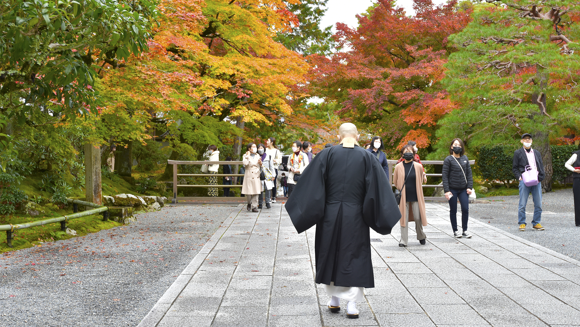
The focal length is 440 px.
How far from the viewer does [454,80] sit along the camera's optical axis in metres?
12.7

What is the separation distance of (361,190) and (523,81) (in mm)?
12025

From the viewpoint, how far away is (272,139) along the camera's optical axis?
1121 centimetres

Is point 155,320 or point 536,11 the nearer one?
point 155,320

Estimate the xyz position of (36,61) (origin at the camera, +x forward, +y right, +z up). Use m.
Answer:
(3.34, -1.90, 0.76)

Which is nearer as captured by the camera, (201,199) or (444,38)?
(201,199)

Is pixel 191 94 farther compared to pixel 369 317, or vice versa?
pixel 191 94

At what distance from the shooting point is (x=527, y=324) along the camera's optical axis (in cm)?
330

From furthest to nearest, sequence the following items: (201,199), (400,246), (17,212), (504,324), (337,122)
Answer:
(337,122), (201,199), (17,212), (400,246), (504,324)

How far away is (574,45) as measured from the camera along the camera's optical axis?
11664 millimetres

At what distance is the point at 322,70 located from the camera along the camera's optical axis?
16.3 meters

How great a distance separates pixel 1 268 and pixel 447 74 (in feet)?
38.4

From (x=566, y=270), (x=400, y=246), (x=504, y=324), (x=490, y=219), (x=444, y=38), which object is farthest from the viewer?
(x=444, y=38)

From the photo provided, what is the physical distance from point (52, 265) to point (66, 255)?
1.87 feet

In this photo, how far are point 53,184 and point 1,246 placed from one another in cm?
312

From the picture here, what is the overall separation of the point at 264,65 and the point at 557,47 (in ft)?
26.3

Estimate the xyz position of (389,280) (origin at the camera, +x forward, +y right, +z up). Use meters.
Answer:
(4.59, 1.02, -1.21)

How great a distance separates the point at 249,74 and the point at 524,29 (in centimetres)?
792

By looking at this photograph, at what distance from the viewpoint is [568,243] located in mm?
6582

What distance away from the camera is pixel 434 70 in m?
14.4

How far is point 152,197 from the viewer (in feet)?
38.4

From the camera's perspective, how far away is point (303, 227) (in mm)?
3633

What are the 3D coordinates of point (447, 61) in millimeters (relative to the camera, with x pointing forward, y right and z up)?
(14000, 4960, 3210)
